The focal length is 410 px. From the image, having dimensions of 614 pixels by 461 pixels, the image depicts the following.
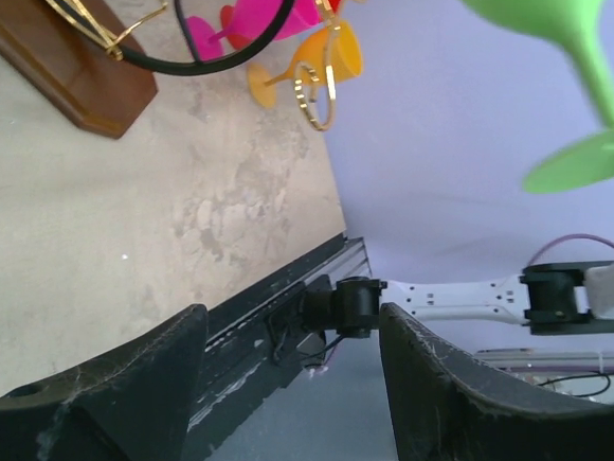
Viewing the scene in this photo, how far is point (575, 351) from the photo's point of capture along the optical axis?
29.56 inches

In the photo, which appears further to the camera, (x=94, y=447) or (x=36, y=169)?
(x=36, y=169)

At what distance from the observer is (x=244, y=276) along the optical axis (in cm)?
58.1

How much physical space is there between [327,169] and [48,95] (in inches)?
21.62

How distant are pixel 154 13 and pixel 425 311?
509mm

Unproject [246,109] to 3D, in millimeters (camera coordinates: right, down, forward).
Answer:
(-95, -188, 647)

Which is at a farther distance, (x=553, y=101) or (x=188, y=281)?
(x=553, y=101)

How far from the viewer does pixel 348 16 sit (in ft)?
2.650

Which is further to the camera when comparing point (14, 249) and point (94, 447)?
point (14, 249)

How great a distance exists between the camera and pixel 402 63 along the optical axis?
0.782 m

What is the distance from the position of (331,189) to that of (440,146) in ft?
0.754

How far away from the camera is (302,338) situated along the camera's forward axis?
0.661 m

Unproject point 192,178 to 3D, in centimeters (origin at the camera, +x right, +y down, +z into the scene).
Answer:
(-14.5, -6.5, 52.6)

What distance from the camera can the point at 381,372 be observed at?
91.6 centimetres

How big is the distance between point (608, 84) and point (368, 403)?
0.796 meters

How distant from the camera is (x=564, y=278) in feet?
1.678

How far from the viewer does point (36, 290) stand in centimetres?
35.0
